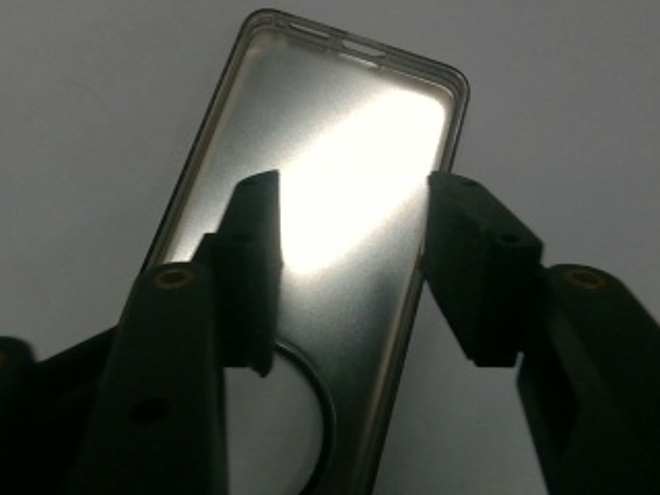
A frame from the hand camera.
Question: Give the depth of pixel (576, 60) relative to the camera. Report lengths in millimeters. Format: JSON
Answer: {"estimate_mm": 162}

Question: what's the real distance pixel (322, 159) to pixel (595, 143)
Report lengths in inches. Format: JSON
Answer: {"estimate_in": 3.8}

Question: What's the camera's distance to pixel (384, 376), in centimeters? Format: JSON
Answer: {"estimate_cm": 13.4}

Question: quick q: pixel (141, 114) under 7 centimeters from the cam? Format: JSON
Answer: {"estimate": false}

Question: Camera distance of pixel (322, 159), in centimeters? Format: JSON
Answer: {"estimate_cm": 14.6}

